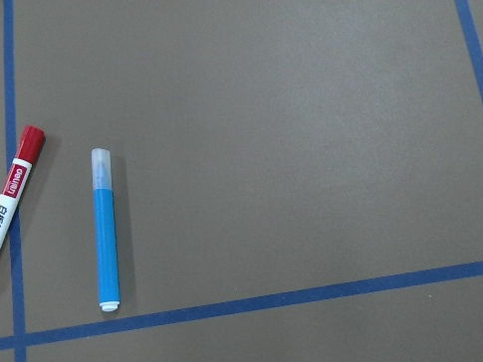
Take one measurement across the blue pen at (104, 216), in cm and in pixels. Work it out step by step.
True size ~ 13.5 cm
Opposite edges: (100, 148), (110, 311)
Apparent size = sqrt((110 - 100)**2 + (311 - 148)**2) = 163 px
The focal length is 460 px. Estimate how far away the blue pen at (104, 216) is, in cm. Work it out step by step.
Distance from the camera = focal length * true size / apparent size = 460 * 13.5 / 163 = 38.1 cm
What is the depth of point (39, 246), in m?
0.383
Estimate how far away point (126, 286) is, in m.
0.365
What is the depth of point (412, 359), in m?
0.325
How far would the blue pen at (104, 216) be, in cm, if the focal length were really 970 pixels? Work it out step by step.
Distance from the camera = focal length * true size / apparent size = 970 * 13.5 / 163 = 80.3 cm
